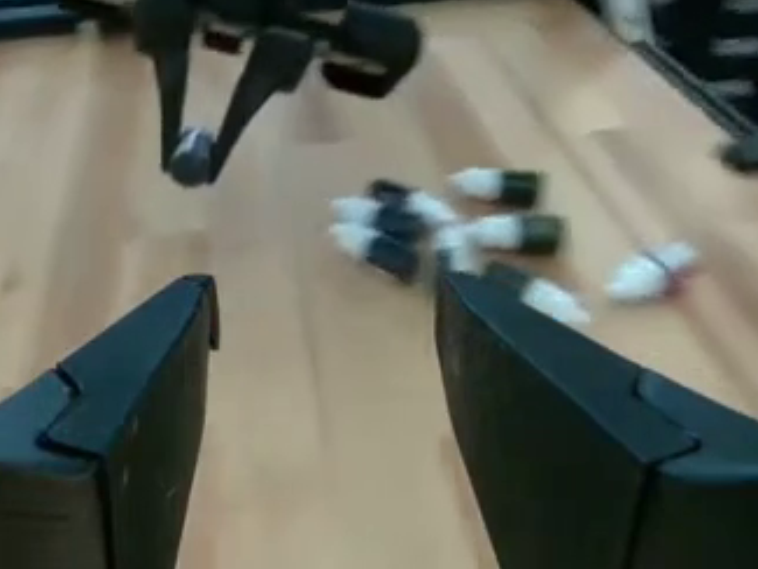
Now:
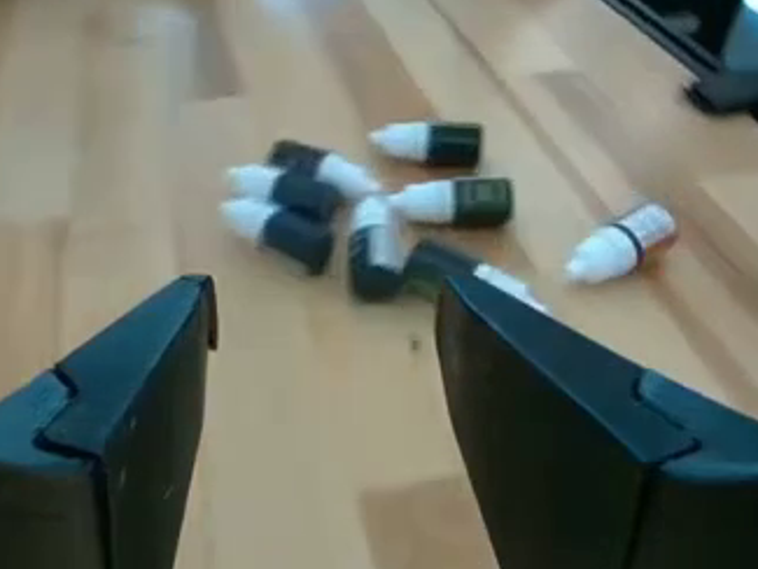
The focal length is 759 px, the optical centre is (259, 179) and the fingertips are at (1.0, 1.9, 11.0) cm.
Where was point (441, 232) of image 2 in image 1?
[507, 255]
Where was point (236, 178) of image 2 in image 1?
[340, 207]
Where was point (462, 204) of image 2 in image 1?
[526, 234]
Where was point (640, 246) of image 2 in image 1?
[670, 274]
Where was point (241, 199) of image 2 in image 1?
[344, 224]
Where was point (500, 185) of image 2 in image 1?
[557, 221]
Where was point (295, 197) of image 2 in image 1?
[387, 223]
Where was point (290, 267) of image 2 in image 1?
[384, 278]
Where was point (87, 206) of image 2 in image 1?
[220, 223]
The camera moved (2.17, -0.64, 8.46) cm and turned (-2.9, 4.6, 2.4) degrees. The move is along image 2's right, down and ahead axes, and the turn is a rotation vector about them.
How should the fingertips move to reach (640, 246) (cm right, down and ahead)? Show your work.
In image 1: (670, 274)
Lens distortion: small
With the camera's turn undone = (670, 274) rotated by (2.9, -4.6, -2.4) degrees = (595, 217)
Shift in x = 595 − 640 = -45 px
Pixels from centre = 595 − 259 = 336 px
Depth = (focal length × move right − pixels from centre × move ahead) / shift = (759 × 2.17 − 336 × 8.46) / (-45) = (1647.03 − 2842.56) / (-45) = -1195.53 / (-45) = 26.6 cm
Right of the camera ≈ 13.5 cm
Down from the camera ≈ 2.3 cm
Offset = (right, down, depth) − fingertips = (13.5, 2.3, 26.6) − (1.0, 1.9, 11.0) = (12.5, 0.4, 15.6) cm
Between the fingers? no
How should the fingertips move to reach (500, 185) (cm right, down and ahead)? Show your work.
In image 1: (557, 221)
Lens distortion: small
With the camera's turn undone = (557, 221) rotated by (2.9, -4.6, -2.4) degrees = (489, 171)
Shift in y = 171 − 185 = -14 px
Pixels from centre = 171 − 179 = -8 px
Depth = (focal length × move down − pixels from centre × move ahead) / shift = (759 × (-0.64) − (-8) × 8.46) / (-14) = (-485.76 − (-67.68)) / (-14) = -418.08 / (-14) = 29.9 cm
Right of the camera = (x − centre x) × depth / focal length = (500 − 259) × 29.9 / 759 = 9.5 cm
Down from the camera = (y − centre y) × depth / focal length = (185 − 179) × 29.9 / 759 = 0.2 cm
Offset = (right, down, depth) − fingertips = (9.5, 0.2, 29.9) − (1.0, 1.9, 11.0) = (8.5, -1.7, 18.9) cm
Between the fingers? no
